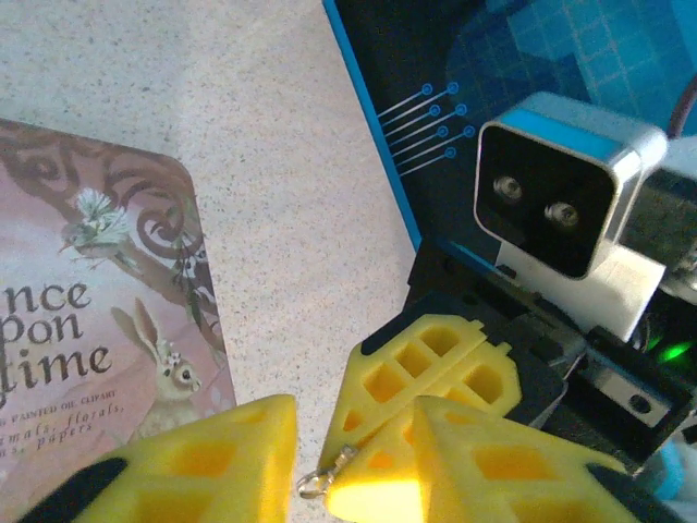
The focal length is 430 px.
The pink tin at pixel (98,283) is located 5.8 inches from the end effector's fingertips.
